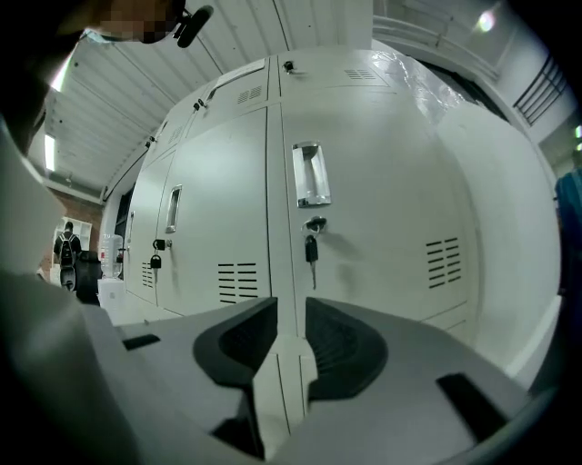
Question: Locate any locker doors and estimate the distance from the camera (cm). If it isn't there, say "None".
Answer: (382, 228), 15 cm

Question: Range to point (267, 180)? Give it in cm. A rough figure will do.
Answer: 20 cm

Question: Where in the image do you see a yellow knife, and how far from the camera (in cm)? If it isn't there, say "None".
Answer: None

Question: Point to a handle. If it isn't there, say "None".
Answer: (309, 173)

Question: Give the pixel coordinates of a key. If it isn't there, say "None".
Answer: (311, 248)

